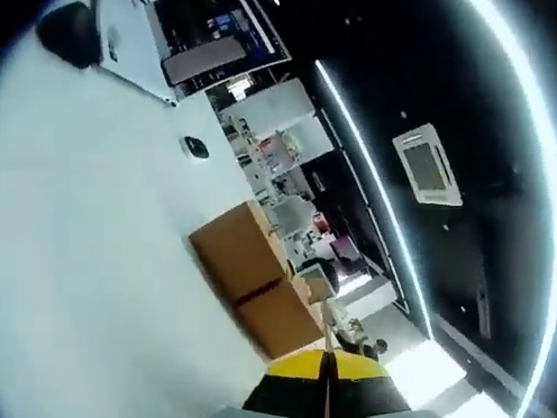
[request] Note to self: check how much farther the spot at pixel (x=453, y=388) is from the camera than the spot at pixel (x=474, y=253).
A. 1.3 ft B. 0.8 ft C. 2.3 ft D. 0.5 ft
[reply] A. 1.3 ft
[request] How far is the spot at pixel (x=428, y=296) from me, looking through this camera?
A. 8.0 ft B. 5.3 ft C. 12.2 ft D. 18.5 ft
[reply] C. 12.2 ft
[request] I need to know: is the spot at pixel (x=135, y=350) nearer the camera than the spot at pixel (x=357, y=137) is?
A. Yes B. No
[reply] A. Yes
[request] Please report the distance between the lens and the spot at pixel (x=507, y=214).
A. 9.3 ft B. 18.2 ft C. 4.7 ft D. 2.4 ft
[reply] C. 4.7 ft
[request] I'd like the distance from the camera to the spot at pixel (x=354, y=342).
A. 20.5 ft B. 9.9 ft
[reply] B. 9.9 ft
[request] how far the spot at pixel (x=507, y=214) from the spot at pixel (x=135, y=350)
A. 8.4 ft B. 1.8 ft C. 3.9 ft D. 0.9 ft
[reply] A. 8.4 ft
